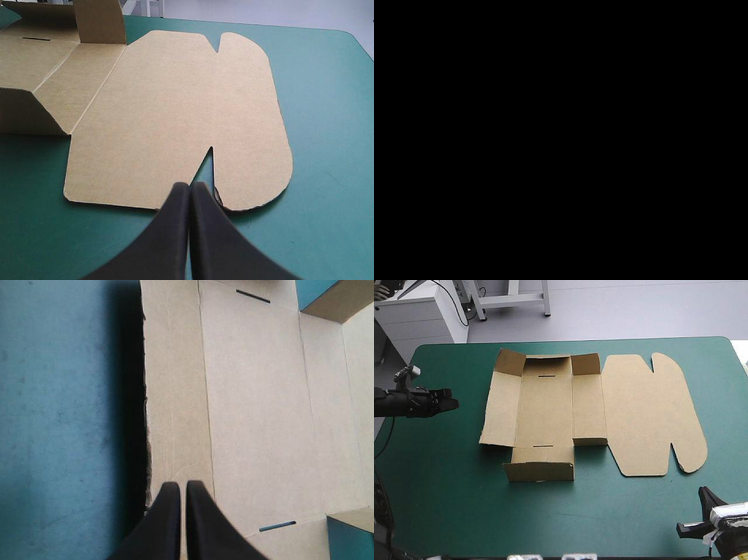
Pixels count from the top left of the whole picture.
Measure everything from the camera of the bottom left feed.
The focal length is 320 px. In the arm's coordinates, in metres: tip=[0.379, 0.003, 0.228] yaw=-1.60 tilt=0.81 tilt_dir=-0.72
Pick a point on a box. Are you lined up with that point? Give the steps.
Box: at (255, 410)
Where the gripper would land if it went straight down: (67, 504)
Gap right in the picture ≈ 0.212 m
Gap up in the picture ≈ 0.100 m
Picture right, in the arm's axes = (cos(yaw), sin(yaw)) = (cos(-1.60), sin(-1.60)) = (-0.029, -1.000)
Picture up, in the arm's axes = (-sin(yaw), cos(yaw)) = (1.000, -0.029)
Move = gap right · picture right + gap up · picture up = 0.212 · (-0.029, -1.000) + 0.100 · (1.000, -0.029) = (0.094, -0.215) m
New position = tip + move = (0.379, 0.003) + (0.094, -0.215) = (0.473, -0.212) m
Length of the move = √(0.094² + (-0.215)²) = 0.235 m
Lined up (within 0.02 m)? 0.235 ≥ 0.02, so no
